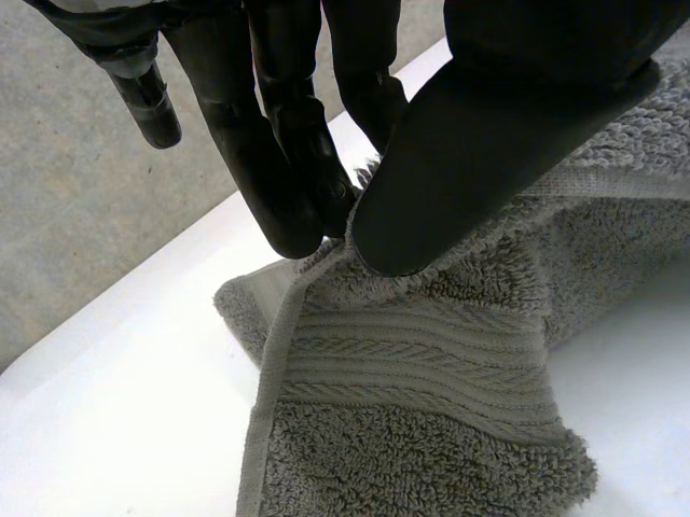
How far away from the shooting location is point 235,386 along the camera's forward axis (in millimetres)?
313

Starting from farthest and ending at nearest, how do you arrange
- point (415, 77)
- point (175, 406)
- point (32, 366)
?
point (415, 77) → point (32, 366) → point (175, 406)

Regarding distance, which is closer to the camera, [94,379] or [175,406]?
[175,406]

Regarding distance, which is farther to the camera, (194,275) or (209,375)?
(194,275)

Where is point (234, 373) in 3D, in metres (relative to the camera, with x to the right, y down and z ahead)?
(-0.086, 0.086, 0.326)

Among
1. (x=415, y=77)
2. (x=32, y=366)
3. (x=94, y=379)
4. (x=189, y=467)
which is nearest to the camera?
(x=189, y=467)

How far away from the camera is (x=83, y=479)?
0.319 metres

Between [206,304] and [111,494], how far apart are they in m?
0.187

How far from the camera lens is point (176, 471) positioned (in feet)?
0.911

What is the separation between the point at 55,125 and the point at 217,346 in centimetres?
40.6

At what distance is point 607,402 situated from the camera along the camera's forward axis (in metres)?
0.194

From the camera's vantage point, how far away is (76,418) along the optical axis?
0.391 metres

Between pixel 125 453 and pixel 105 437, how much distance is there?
43 millimetres

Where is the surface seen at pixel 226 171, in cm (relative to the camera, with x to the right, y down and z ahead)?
(-18.6, -14.1, 66.0)

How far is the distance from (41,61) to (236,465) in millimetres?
548

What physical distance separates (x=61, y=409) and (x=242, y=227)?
0.273 metres

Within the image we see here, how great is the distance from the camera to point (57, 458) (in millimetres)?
358

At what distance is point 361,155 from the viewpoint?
0.528 metres

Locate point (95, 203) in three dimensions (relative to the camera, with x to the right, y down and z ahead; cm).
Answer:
(-35.3, -8.3, 59.2)

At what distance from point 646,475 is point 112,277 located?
66.4 centimetres

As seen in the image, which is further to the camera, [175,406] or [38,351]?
[38,351]

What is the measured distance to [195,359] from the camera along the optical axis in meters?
0.367

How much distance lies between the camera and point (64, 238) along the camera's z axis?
23.16 inches
